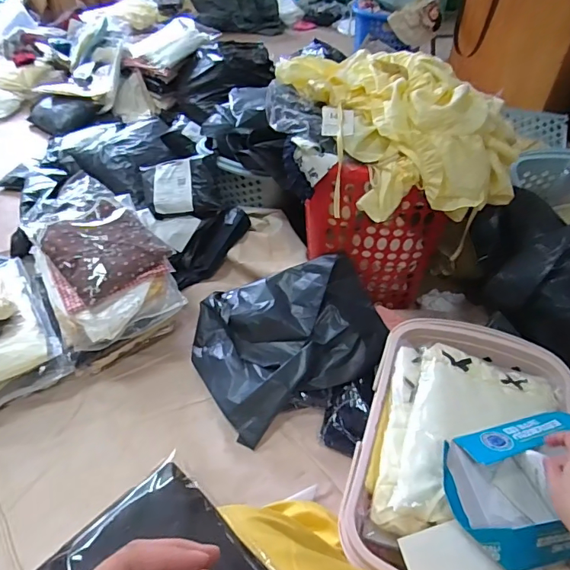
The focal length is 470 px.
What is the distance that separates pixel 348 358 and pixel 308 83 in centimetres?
55.8

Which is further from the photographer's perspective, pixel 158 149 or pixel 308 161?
pixel 158 149

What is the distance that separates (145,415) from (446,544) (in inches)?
24.08

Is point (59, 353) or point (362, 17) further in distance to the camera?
point (362, 17)

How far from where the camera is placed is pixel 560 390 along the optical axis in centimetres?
72.8

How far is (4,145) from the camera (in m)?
1.711

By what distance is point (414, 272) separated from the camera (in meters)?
1.079

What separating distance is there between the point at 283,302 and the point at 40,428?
1.809ft

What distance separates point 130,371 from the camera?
3.357 feet

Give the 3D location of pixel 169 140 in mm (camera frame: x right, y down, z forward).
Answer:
(-335, -419, 1352)

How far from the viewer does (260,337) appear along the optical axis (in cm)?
101.5

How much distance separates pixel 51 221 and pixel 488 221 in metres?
0.971

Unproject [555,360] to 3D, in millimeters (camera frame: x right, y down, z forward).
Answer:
(435, 121, 750)

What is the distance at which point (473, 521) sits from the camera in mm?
566

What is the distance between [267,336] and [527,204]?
0.605m

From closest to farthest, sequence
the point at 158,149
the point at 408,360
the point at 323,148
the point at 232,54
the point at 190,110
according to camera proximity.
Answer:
the point at 408,360, the point at 323,148, the point at 158,149, the point at 232,54, the point at 190,110

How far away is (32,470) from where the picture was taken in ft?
2.848

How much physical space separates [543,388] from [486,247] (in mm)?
451

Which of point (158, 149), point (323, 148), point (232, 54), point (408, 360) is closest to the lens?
point (408, 360)

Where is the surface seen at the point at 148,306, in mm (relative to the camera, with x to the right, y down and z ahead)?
(-285, 45, 970)

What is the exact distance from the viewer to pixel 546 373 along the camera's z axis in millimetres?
755

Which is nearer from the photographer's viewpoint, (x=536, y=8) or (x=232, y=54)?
(x=536, y=8)

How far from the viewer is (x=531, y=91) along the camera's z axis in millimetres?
1451
